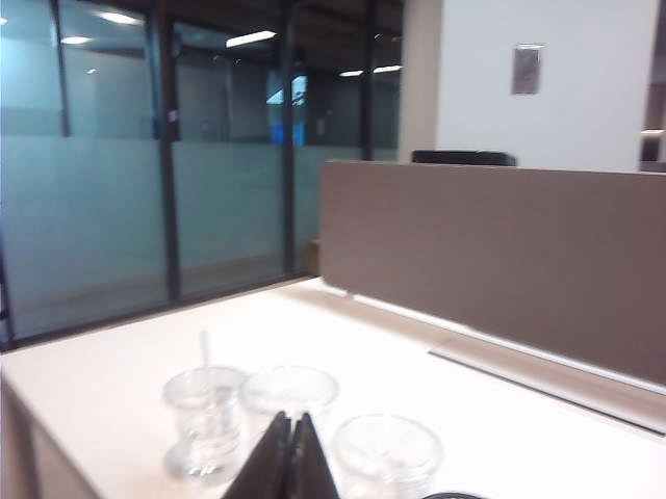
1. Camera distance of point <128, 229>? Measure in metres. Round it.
3.0 m
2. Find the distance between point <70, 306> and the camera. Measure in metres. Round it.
2.8 m
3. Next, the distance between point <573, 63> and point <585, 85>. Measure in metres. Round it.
0.1 m
